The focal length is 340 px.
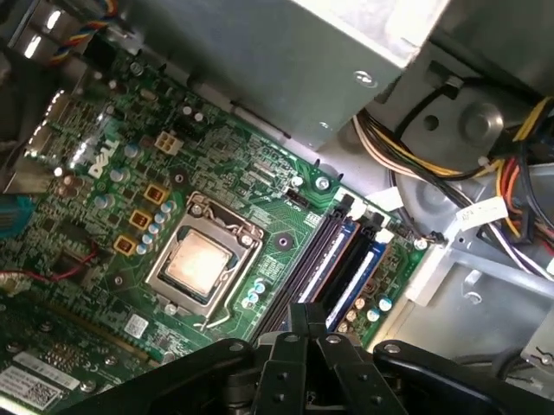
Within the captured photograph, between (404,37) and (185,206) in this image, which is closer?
(404,37)

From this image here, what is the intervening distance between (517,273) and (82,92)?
9.88 inches

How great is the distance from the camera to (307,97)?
121mm

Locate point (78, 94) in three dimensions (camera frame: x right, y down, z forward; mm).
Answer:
(-122, -71, 207)

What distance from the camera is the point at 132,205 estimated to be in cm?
21.1

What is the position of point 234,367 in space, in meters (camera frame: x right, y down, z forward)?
(-0.013, 0.046, 0.100)

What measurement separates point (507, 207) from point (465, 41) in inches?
4.00

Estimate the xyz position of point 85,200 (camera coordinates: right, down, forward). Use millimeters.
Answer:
(-119, -7, 210)

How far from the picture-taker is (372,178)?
22.0 centimetres

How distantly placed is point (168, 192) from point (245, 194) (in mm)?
47

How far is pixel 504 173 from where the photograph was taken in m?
0.177

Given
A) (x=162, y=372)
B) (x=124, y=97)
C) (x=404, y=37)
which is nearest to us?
(x=404, y=37)

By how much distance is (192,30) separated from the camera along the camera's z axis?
0.124 meters

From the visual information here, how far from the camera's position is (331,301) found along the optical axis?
0.631 ft

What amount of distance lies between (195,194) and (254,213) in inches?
1.47

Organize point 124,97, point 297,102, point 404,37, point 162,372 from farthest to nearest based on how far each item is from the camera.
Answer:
point 124,97 → point 297,102 → point 162,372 → point 404,37

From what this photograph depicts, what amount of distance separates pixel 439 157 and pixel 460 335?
125 millimetres

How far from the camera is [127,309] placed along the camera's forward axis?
0.215 m

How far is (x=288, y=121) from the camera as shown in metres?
0.179

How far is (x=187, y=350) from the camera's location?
0.711 ft

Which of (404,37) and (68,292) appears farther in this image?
(68,292)

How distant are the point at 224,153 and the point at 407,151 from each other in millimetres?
112
